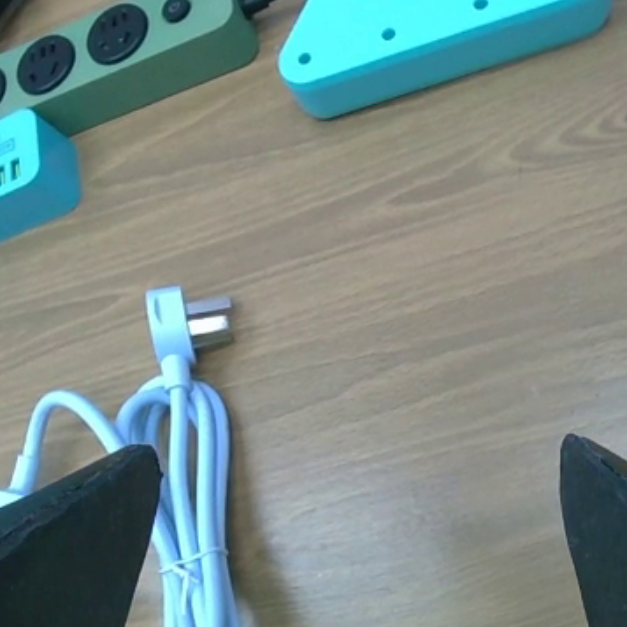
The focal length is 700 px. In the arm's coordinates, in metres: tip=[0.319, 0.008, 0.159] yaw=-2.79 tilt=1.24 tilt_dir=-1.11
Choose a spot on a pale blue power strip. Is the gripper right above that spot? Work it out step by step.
Pale blue power strip: at (0, 181)
Where the gripper would land: (471, 530)
Error right in the picture ≈ -0.231 m
Error up in the picture ≈ 0.184 m
Picture right, in the arm's axes = (cos(yaw), sin(yaw)) = (cos(-2.79), sin(-2.79)) = (-0.939, -0.344)
Picture up, in the arm's axes = (-sin(yaw), cos(yaw)) = (0.344, -0.939)
Move = error right · picture right + error up · picture up = -0.231 · (-0.939, -0.344) + 0.184 · (0.344, -0.939) = (0.280, -0.093) m
New position = tip + move = (0.319, 0.008) + (0.280, -0.093) = (0.599, -0.085) m
Length of the move = √(0.280² + (-0.093)²) = 0.295 m
Lined up (within 0.02 m)? 0.295 ≥ 0.02, so no
